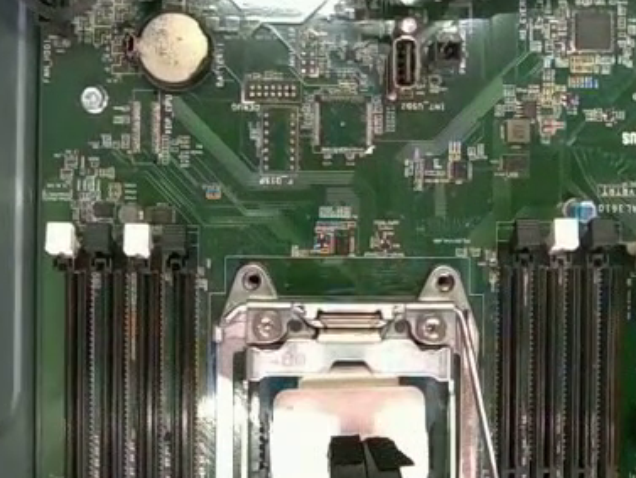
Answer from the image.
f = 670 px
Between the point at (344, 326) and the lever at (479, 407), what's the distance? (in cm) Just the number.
4.6
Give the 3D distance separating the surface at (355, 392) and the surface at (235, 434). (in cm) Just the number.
3.7
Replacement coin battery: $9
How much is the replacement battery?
The replacement battery costs $9.
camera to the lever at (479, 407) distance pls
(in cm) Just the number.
19.5
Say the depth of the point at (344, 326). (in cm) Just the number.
19.0
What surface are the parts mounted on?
The parts are mounted on a green circuit board.
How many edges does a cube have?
Twelve edges
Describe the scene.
This is a close view of a green computer motherboard. A metal processor socket sits at the bottom center, with dark memory slots on both sides. A round silver battery, a USB port and several small chips are near the top.
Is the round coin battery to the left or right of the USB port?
Left
